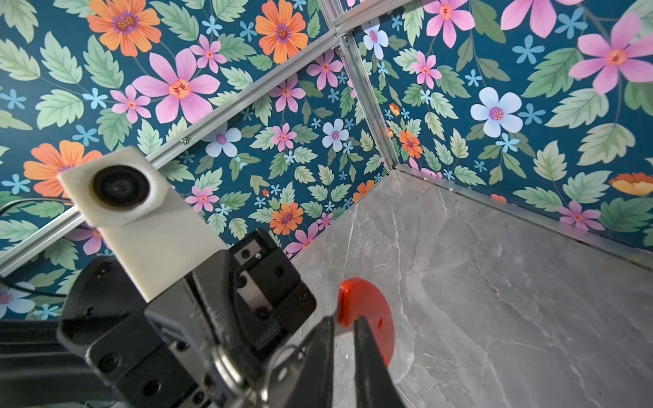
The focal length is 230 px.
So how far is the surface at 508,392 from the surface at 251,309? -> 35.1 centimetres
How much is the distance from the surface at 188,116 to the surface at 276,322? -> 52.5 centimetres
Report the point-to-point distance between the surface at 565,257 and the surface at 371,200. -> 42.0 centimetres
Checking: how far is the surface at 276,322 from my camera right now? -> 13.9 centimetres
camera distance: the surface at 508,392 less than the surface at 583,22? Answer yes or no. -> No
